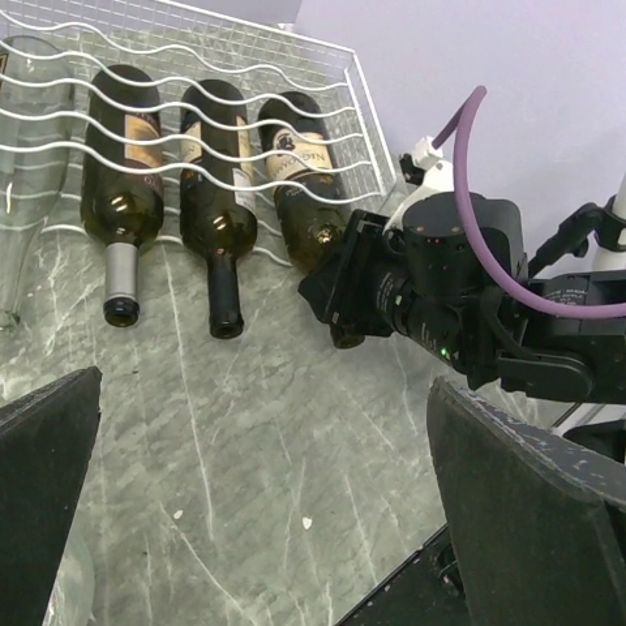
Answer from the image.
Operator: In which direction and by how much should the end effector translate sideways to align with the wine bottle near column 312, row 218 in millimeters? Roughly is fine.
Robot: Roughly 29 mm to the right.
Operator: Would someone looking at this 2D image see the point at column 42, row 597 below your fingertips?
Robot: Yes.
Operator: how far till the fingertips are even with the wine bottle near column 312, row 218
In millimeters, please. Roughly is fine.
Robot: Something like 337 mm.
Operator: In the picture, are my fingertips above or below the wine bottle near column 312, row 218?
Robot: The fingertips appear below the wine bottle near column 312, row 218 in the picture.
